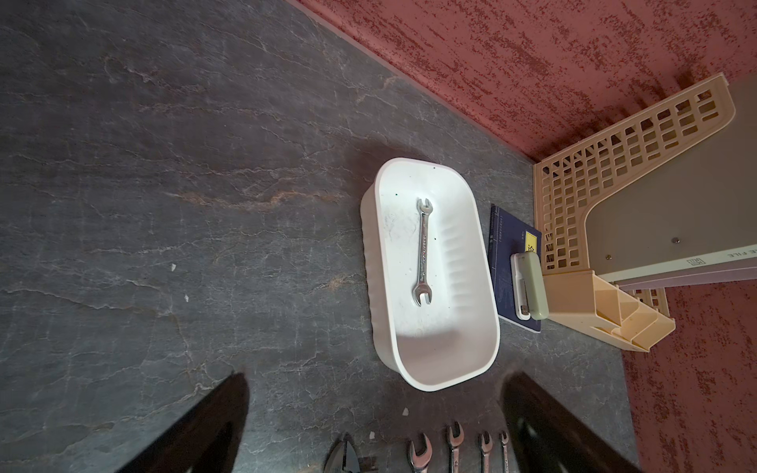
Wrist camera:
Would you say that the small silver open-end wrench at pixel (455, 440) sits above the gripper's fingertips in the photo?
no
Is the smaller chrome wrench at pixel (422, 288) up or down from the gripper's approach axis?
down
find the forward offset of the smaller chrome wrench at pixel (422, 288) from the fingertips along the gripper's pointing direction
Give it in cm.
23.4
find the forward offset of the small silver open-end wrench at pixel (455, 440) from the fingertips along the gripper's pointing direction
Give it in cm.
13.0
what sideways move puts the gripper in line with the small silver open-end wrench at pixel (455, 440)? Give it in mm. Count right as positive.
104
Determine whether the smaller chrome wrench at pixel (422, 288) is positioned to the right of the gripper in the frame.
yes
